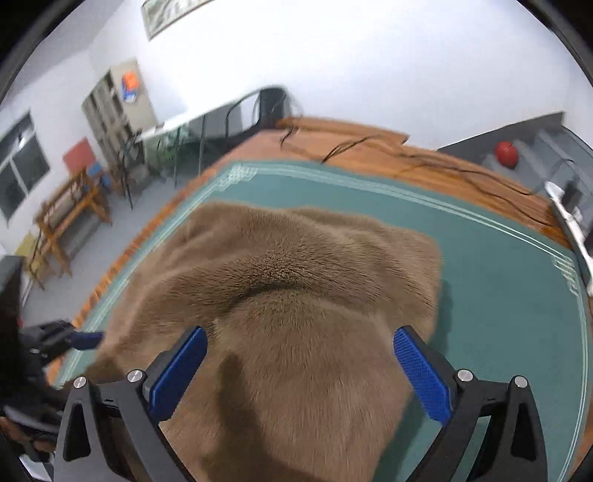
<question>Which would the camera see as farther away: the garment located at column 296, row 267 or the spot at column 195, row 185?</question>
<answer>the spot at column 195, row 185</answer>
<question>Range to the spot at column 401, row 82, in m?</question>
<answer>1.121 m</answer>
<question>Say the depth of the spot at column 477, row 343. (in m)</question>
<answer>0.155 m</answer>
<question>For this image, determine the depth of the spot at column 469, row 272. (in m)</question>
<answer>0.204 m</answer>
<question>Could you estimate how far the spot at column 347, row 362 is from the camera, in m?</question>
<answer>0.114 m</answer>
